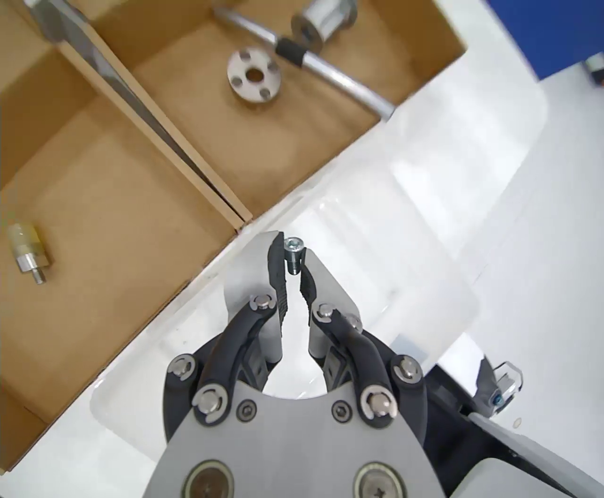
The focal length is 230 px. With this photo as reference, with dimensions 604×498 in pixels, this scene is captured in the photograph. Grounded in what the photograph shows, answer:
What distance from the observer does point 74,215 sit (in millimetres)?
219

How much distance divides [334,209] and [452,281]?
209 mm

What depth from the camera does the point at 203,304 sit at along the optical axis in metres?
0.255

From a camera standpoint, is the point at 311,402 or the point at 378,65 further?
the point at 378,65

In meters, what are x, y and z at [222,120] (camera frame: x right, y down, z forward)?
(-0.080, -0.147, 0.244)

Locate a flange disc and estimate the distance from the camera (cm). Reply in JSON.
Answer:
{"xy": [254, 76], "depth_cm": 24.1}

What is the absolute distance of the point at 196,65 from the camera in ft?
0.775

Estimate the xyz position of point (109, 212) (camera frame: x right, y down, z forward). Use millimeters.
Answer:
(-192, -43, 226)

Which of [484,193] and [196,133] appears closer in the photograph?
[196,133]

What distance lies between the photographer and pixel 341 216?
284 mm

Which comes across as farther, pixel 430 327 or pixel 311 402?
pixel 430 327

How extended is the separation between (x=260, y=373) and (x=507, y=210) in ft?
5.102

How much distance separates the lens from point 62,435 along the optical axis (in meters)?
0.225

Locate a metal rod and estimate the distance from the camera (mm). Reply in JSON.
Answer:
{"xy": [330, 76], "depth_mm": 213}

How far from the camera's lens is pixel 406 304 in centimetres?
30.9

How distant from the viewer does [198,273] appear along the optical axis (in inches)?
9.75

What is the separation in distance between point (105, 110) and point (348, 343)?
318mm

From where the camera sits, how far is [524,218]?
115.2cm

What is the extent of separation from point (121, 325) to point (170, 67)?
0.281 m

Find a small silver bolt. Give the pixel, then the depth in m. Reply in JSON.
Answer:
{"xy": [292, 246], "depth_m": 0.132}
